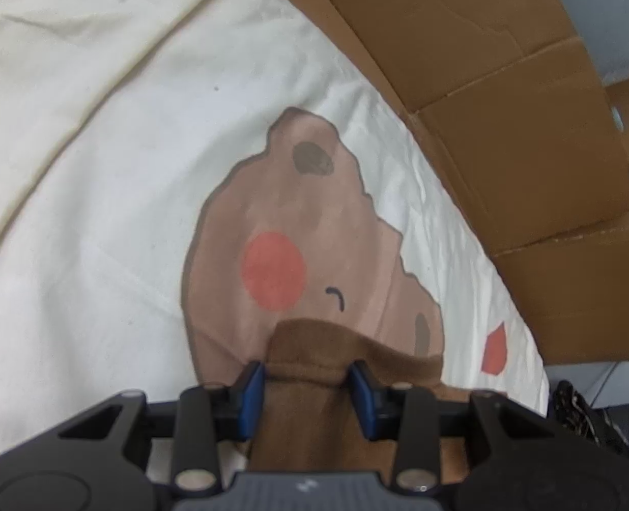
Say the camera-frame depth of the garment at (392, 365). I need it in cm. 16.1 cm
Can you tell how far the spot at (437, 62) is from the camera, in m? 0.358 m
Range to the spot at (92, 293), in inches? 4.3 in
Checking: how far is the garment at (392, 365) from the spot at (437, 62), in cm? 34.0 cm
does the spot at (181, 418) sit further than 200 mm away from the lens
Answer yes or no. No
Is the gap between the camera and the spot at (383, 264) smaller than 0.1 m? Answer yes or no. No
